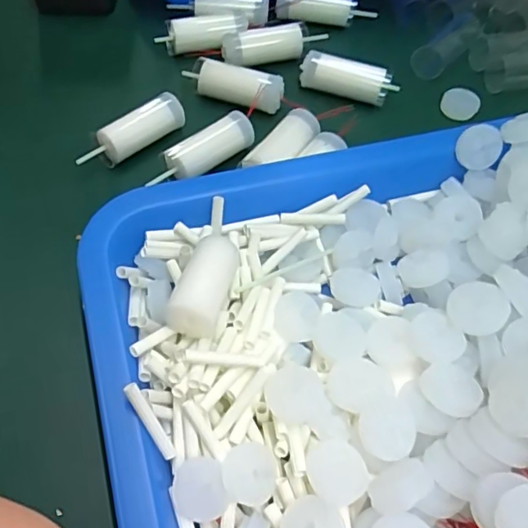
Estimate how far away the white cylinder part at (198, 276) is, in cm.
21.9
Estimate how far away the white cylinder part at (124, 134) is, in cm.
29.4
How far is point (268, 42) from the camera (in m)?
0.333
